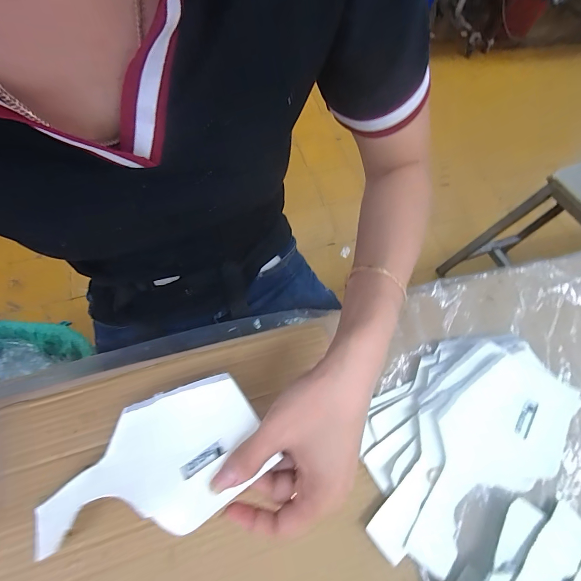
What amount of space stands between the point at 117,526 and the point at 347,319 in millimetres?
237

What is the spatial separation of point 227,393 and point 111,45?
216 millimetres

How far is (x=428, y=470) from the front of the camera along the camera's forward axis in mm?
280

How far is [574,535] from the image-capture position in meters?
0.275

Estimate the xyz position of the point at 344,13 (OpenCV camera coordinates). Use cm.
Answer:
(3.1, -16.0, 19.1)

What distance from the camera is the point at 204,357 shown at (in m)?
0.329

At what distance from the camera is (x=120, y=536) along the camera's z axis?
0.251m

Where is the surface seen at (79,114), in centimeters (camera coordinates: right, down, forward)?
(-11.8, -9.9, 18.5)

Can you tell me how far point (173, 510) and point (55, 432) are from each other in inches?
5.71

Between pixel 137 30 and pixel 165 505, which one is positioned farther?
pixel 165 505

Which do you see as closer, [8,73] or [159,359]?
[8,73]

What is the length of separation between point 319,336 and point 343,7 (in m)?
0.259

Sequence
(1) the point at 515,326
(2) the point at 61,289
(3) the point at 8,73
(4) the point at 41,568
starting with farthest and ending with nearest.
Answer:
(2) the point at 61,289, (1) the point at 515,326, (4) the point at 41,568, (3) the point at 8,73

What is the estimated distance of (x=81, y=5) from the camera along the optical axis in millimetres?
151

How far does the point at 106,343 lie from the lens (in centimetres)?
43.8

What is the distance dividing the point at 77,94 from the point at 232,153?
0.339ft

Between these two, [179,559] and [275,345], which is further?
[275,345]

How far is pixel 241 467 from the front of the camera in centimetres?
20.8

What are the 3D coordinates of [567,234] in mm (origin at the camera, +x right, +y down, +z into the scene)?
(1242, -252, 1482)

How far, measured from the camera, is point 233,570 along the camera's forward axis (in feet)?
0.832

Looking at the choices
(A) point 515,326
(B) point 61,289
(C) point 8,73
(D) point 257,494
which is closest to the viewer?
(C) point 8,73

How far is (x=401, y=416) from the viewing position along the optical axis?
0.309 metres

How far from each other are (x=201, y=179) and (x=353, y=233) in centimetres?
109.8
